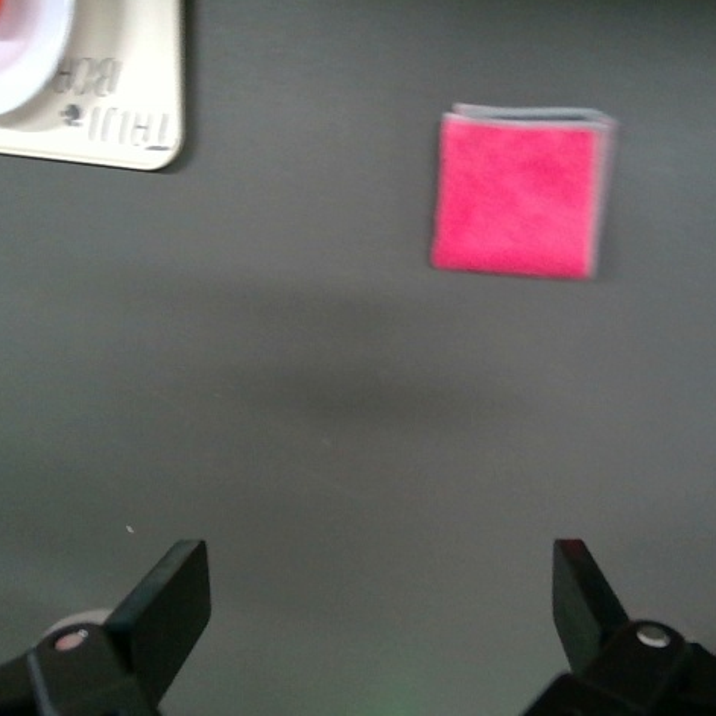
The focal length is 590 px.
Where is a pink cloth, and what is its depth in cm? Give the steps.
Pixel: (520, 180)
Edges: (516, 274), (529, 109)
Apparent size = √((529 − 516)² + (274 − 109)²) = 166 px
Physical size ≈ 12.2 cm
Distance = focal length × physical size ÷ apparent size = 590 × 12.2 ÷ 166 = 43.4 cm
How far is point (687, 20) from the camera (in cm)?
40.3
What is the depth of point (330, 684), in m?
0.625
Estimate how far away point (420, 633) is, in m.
0.584
